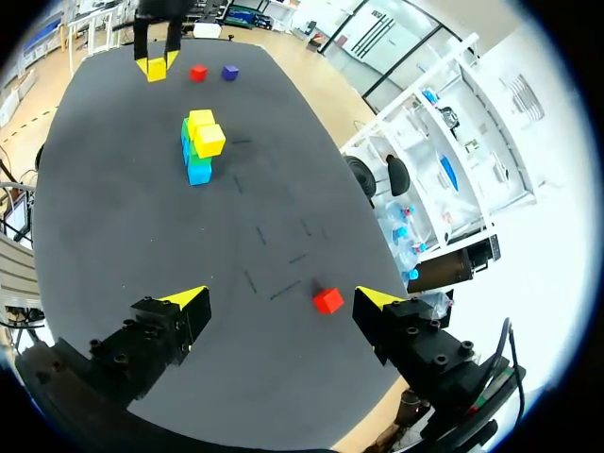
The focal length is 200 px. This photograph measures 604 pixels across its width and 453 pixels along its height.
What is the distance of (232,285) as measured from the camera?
25.2cm

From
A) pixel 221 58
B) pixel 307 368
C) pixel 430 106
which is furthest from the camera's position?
pixel 430 106

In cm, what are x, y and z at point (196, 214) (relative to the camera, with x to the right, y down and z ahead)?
(-13.1, -0.8, 26.2)

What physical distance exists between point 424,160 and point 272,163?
1408 millimetres

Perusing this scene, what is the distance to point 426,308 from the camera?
6.5 cm

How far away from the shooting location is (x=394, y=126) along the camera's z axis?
121.4 cm

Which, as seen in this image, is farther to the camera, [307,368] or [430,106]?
[430,106]

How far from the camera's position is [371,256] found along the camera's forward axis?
39.9 cm

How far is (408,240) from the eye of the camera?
1.10 m

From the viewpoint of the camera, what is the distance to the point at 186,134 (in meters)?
0.25

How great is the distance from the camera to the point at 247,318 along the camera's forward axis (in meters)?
0.24

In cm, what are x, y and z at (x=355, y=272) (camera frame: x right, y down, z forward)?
(12.7, 10.1, 36.2)

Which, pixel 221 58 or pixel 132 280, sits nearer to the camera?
pixel 132 280

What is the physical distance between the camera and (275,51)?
6.722ft

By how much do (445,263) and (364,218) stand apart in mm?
1383

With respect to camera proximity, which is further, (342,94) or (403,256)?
(342,94)

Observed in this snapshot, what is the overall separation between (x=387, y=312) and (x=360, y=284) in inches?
12.39

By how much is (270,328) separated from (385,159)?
1.50 meters

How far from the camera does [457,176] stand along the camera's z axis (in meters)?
1.17

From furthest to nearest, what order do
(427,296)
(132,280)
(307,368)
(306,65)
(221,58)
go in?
(306,65) → (427,296) → (221,58) → (307,368) → (132,280)

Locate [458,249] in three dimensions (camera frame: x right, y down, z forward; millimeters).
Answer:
(1288, 226, 1104)

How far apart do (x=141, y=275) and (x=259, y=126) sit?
0.34m

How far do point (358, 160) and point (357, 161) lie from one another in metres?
0.02
